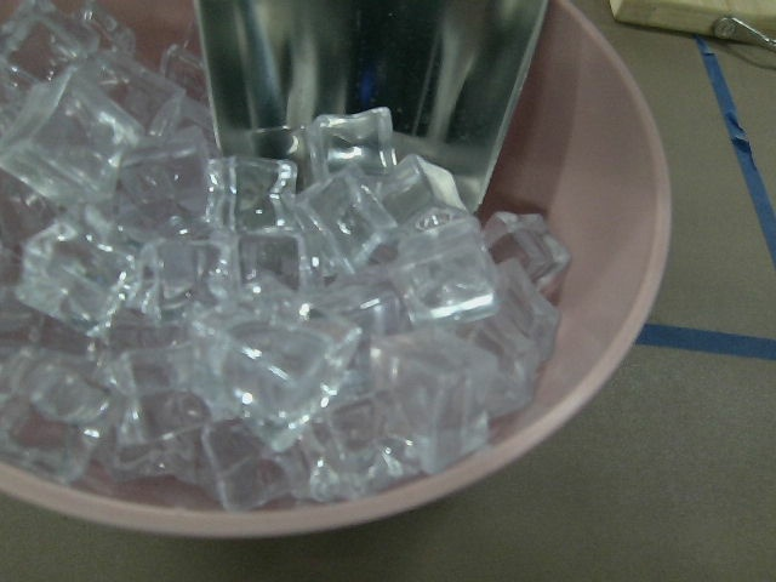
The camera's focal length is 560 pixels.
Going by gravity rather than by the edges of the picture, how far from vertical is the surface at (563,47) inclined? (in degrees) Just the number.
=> 15
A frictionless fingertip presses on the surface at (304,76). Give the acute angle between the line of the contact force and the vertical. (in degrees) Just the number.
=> 57
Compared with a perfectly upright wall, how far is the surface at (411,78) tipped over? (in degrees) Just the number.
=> 33
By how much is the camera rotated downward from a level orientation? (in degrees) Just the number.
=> 59
